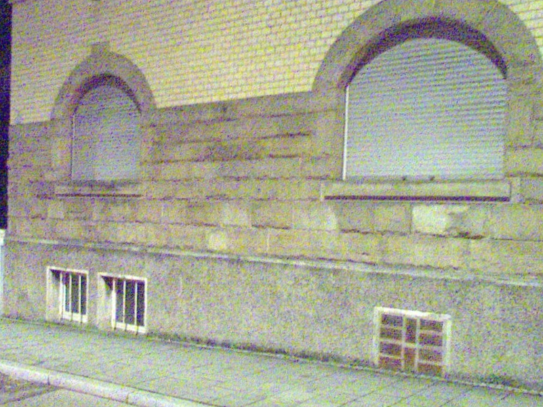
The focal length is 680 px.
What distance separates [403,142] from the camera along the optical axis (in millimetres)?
6896

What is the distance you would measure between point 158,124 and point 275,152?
188cm

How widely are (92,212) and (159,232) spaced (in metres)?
1.37

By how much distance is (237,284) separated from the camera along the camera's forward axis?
25.4ft

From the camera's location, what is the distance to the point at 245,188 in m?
7.71

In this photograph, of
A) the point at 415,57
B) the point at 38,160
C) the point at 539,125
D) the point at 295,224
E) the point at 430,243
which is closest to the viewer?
the point at 539,125

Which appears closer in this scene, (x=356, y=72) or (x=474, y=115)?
(x=474, y=115)

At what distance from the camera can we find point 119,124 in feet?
30.7

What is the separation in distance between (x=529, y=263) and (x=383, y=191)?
4.80ft

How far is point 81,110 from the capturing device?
987 cm

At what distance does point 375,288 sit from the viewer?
6.71m

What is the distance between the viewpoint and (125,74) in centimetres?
902

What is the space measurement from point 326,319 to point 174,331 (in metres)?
2.18

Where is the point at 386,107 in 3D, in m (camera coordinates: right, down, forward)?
(1.15, -0.95, 7.04)

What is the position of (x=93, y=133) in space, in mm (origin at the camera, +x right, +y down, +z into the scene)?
(-2616, -1004, 9722)

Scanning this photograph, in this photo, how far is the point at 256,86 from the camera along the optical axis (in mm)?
7741

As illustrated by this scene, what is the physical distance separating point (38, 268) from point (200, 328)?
3370 millimetres

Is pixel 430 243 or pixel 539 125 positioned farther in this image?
pixel 430 243

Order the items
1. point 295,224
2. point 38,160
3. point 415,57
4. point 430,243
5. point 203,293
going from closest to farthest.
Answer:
point 430,243
point 415,57
point 295,224
point 203,293
point 38,160

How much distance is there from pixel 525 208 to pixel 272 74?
303 centimetres

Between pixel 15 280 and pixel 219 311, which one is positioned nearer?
pixel 219 311

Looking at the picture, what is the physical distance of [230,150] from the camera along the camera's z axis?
787 centimetres

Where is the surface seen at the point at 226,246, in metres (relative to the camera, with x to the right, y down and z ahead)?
(-0.53, 0.49, 7.88)
